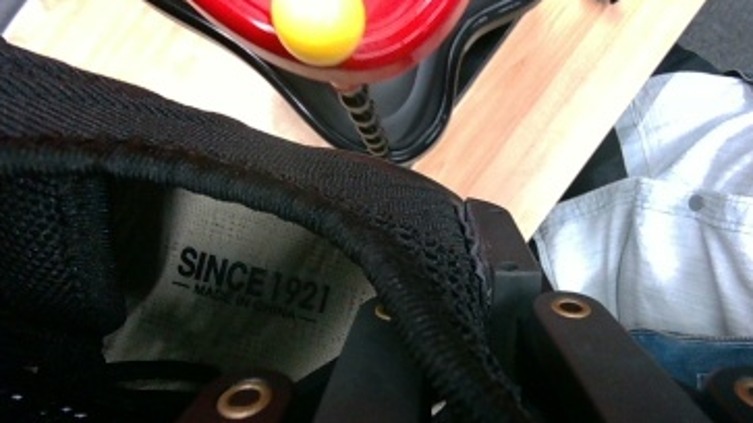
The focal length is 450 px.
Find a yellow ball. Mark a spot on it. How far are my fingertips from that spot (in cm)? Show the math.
Where the fingertips would meet: at (461, 274), depth ~ 11.4 cm
Yellow ball: at (318, 21), depth ~ 14.3 cm
Forward = object depth - fingertip depth = 14.3 - 11.4 = 2.9 cm
Right of the fingertips ~ -4.3 cm
Down from the fingertips ~ -7.9 cm
Straight-line distance = sqrt(forward**2 + right**2 + down**2) = sqrt(2.9**2 + (-4.3)**2 + (-7.9)**2) = 9.5 cm
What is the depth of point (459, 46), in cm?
38.1
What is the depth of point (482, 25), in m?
0.383
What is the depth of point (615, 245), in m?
0.523
